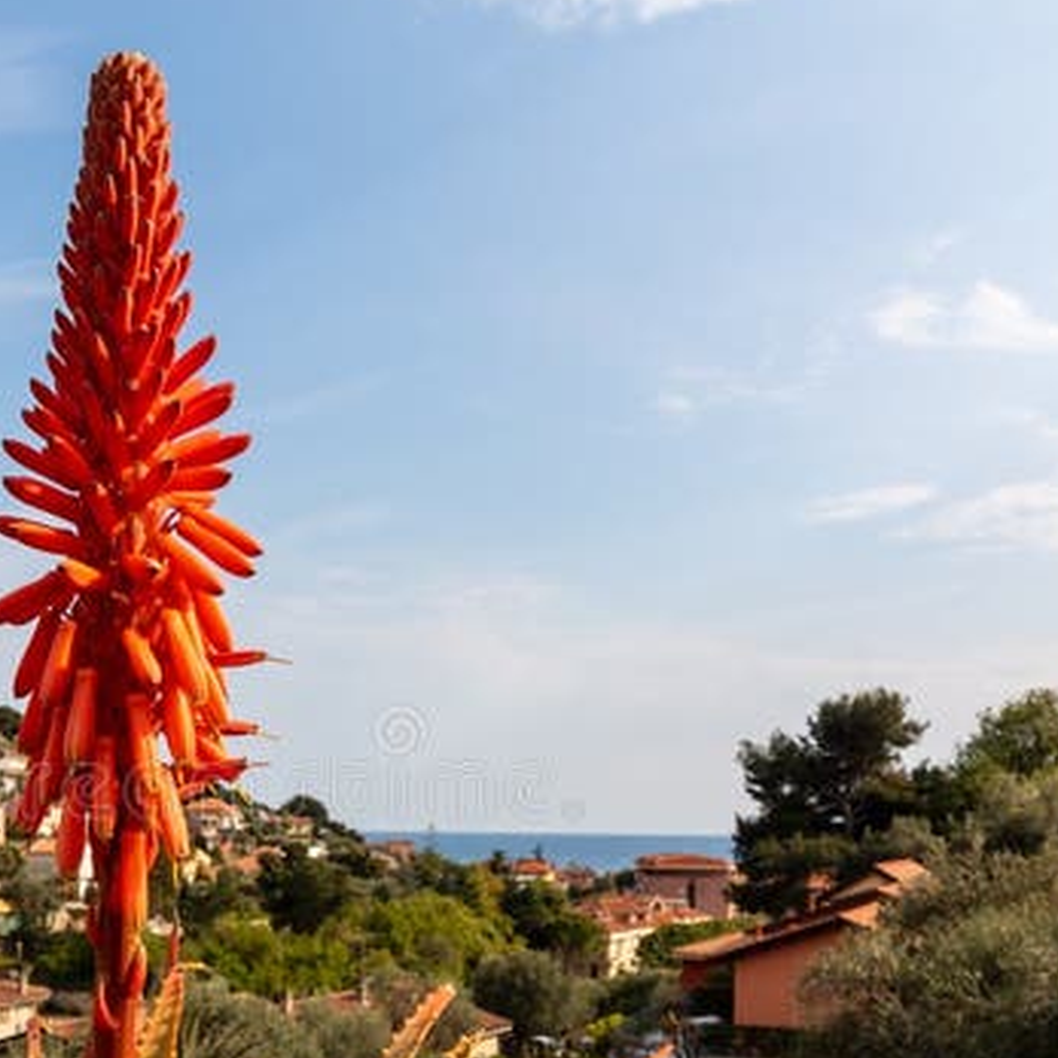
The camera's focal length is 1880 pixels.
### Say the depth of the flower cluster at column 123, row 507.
The camera depth at the flower cluster at column 123, row 507 is 74.0 cm.

